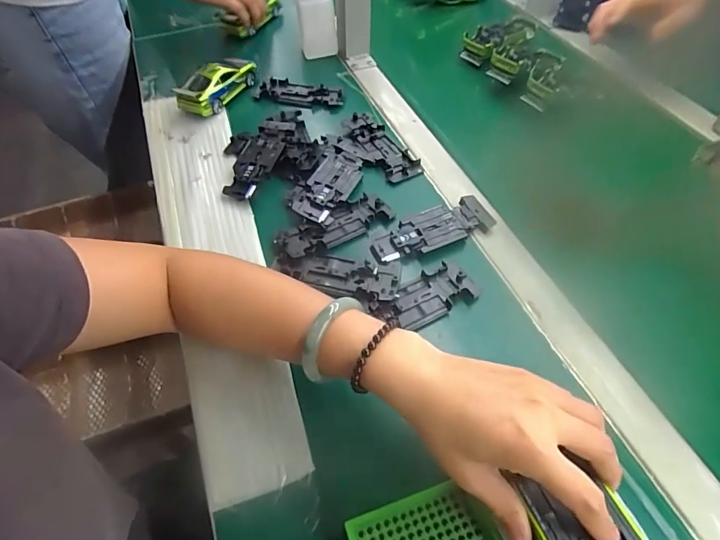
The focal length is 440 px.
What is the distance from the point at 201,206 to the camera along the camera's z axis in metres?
0.49

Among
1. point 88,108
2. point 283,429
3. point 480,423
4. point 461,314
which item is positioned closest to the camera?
point 480,423

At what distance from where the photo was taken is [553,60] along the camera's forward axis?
0.63 m

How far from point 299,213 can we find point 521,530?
1.093ft

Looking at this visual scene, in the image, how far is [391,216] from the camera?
1.536ft

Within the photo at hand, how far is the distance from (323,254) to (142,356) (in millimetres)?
376

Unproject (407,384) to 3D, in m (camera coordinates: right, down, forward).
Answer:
(0.029, 0.069, 0.267)

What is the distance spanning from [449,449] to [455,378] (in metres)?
0.04

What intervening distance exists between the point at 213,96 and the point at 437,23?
493 millimetres

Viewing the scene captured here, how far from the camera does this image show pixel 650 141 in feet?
2.06

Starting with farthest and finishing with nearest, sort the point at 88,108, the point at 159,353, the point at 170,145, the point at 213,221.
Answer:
the point at 88,108 → the point at 159,353 → the point at 170,145 → the point at 213,221

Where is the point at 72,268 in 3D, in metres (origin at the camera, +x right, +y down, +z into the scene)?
(-0.182, -0.001, 0.270)

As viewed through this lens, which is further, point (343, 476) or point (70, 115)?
point (70, 115)

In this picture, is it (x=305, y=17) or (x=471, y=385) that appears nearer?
(x=471, y=385)

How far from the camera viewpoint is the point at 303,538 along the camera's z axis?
0.974 ft

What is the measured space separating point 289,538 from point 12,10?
0.77m

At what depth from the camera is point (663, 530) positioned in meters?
0.30

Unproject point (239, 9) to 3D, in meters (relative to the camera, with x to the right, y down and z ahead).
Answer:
(-0.188, -0.406, 0.676)

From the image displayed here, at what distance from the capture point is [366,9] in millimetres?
940

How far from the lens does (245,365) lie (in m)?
0.38

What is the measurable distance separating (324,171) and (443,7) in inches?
20.89

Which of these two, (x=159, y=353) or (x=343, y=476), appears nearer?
(x=343, y=476)

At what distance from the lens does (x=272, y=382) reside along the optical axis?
0.37m
